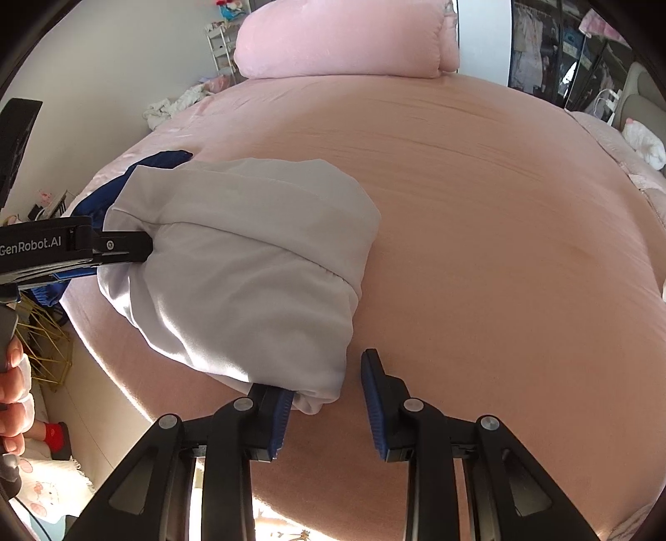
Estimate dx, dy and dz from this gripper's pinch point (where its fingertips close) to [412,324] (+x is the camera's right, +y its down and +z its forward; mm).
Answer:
(45, -17, 13)

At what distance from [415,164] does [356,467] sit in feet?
0.900

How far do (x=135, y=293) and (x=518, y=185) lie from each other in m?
0.356

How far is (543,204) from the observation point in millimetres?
197

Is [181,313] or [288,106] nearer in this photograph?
[181,313]

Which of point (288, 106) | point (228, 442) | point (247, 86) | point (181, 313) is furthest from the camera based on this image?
point (247, 86)

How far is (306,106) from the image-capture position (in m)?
0.416

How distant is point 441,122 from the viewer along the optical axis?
32.7 centimetres

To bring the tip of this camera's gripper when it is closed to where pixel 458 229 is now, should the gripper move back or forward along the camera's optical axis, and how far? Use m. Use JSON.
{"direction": "forward", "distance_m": 0.054}

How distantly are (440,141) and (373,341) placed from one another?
11.55 inches

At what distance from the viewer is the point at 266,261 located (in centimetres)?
10.6

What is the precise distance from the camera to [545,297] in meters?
0.139

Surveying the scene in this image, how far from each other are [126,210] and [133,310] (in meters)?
0.063

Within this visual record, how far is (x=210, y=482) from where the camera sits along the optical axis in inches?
1.70

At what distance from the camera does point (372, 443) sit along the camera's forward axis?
0.107 meters

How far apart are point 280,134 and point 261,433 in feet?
1.281

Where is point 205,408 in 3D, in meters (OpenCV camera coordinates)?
(-0.073, 0.067, 0.122)

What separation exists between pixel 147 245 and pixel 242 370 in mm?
90

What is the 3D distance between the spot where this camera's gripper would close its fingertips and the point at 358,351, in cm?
1.5

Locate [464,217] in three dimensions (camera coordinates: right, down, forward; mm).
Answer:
(111, -61, 191)

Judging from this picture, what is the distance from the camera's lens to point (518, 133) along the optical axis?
316mm

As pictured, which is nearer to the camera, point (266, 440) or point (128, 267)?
point (266, 440)

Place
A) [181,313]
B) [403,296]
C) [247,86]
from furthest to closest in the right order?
[247,86] > [403,296] > [181,313]

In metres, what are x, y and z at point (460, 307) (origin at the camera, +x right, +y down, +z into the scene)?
(0.079, 0.011, 0.145)

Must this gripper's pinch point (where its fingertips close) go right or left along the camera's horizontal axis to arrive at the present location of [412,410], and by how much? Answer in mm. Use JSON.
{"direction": "right", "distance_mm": 25}

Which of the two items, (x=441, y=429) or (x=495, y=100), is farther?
(x=495, y=100)

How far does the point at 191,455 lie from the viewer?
6.1 cm
